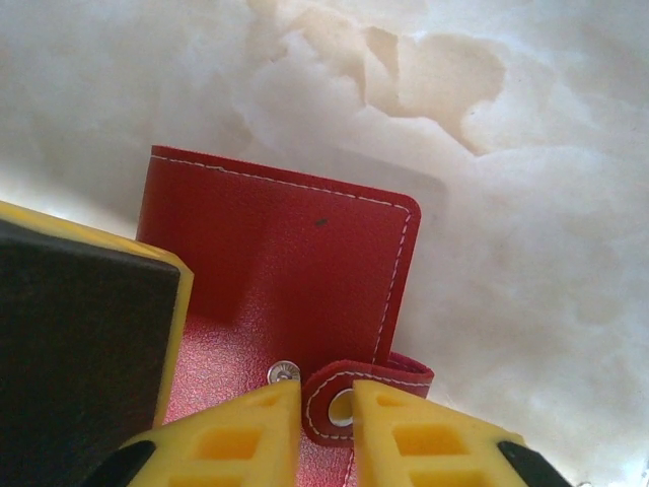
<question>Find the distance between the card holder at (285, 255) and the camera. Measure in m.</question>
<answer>around 0.101m</answer>
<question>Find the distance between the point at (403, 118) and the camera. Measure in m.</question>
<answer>around 0.112m</answer>
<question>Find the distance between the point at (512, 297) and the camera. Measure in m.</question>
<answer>around 0.114m</answer>
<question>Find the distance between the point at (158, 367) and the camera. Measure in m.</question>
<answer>around 0.071m</answer>
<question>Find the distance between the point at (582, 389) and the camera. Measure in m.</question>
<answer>around 0.114m</answer>
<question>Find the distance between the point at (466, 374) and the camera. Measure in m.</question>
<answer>around 0.117m</answer>
